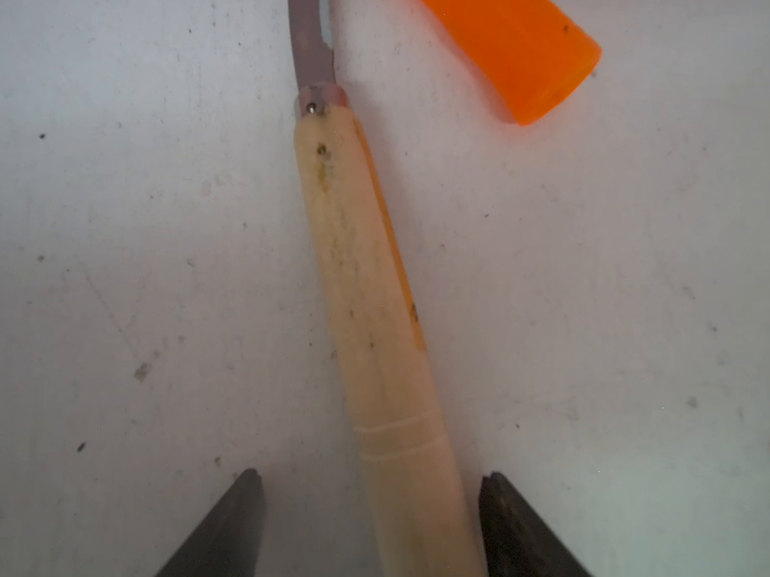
To center on the small grey-bladed sickle, the arm must translate left.
For the fingers to point right at the small grey-bladed sickle, the wrist-cam view says move up.
Along the tool axis, the small grey-bladed sickle sits beyond the tool tip by 8 cm.
